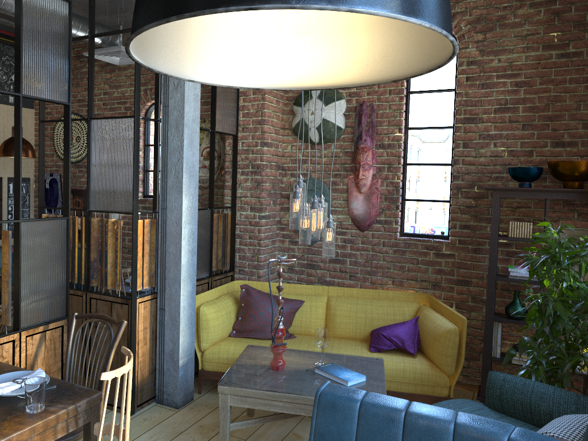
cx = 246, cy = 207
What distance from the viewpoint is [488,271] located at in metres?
3.72

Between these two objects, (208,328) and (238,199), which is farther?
(238,199)

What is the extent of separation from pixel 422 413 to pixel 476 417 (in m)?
0.19

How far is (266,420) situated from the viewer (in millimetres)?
3020

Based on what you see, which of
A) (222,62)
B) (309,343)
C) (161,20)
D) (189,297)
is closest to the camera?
(161,20)

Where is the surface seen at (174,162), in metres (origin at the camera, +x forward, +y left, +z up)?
(3.61, 0.51, 0.32)

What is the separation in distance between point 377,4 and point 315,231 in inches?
95.9

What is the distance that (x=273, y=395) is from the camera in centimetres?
280

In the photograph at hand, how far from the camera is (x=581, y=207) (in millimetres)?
3722

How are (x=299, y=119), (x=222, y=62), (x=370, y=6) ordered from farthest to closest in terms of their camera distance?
(x=299, y=119)
(x=222, y=62)
(x=370, y=6)

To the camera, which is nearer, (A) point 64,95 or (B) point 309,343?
(A) point 64,95

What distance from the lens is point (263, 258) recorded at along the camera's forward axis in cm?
462

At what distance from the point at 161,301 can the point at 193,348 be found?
446mm

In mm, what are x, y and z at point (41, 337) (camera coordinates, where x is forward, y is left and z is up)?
(2851, 1153, -735)

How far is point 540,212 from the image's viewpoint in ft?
12.6

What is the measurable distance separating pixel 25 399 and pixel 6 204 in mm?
4780

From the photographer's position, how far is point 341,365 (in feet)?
10.6

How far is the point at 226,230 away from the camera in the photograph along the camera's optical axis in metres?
4.57

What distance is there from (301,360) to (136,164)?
171 cm

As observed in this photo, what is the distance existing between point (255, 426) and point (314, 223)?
151cm

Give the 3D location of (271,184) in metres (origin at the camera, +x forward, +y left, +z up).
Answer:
(4.71, -0.24, 0.21)

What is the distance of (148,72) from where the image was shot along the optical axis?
5.61 metres

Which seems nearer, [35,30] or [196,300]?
[35,30]
